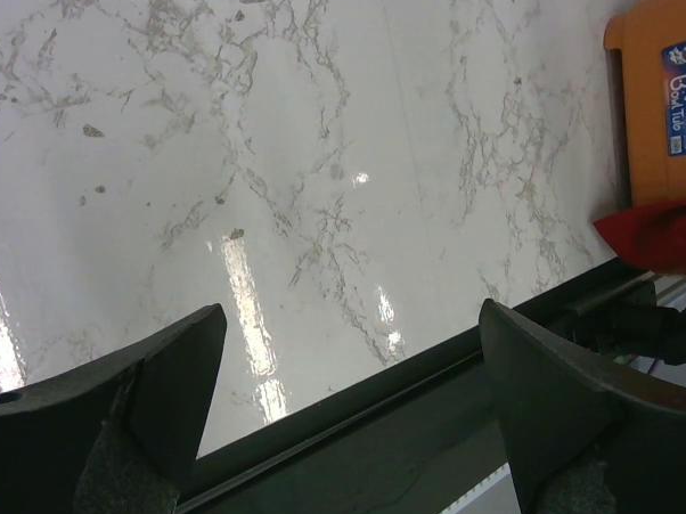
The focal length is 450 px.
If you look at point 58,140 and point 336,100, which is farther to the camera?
point 336,100

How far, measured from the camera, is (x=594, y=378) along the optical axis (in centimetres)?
8.2

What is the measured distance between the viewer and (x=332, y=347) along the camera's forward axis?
34.9 centimetres

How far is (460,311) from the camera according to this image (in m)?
0.421

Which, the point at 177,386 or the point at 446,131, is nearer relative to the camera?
the point at 177,386

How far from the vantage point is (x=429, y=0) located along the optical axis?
393 mm

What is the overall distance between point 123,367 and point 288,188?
24.8 cm

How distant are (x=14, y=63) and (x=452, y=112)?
0.327 m

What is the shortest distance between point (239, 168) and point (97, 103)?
0.299 feet

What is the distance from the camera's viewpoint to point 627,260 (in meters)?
0.528

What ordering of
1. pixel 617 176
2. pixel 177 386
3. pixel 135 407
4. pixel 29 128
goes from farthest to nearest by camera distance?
1. pixel 617 176
2. pixel 29 128
3. pixel 177 386
4. pixel 135 407

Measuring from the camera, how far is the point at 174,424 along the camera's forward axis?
0.109 metres

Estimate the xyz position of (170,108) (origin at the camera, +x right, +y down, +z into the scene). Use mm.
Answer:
(-110, -94, 285)

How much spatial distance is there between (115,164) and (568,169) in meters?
0.464

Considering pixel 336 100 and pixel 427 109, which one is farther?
pixel 427 109

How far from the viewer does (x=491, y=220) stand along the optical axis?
0.440 metres

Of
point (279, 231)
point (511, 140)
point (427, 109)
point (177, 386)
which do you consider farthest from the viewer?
point (511, 140)

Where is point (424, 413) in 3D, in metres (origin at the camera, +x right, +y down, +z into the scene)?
(0.073, 0.139, 0.396)

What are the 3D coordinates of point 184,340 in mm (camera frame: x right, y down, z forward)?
(-40, 21, 114)

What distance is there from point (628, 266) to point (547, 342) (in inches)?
23.17

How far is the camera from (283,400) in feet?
1.079

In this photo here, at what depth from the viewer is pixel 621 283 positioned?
0.566m

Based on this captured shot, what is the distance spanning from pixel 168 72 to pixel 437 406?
0.342m
